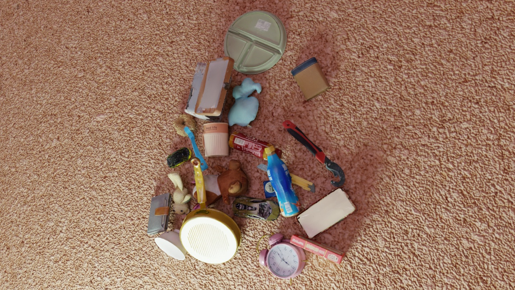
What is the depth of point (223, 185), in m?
1.13
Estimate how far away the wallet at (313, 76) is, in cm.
117.7
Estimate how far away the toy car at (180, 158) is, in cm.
129.6
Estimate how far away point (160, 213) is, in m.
1.24
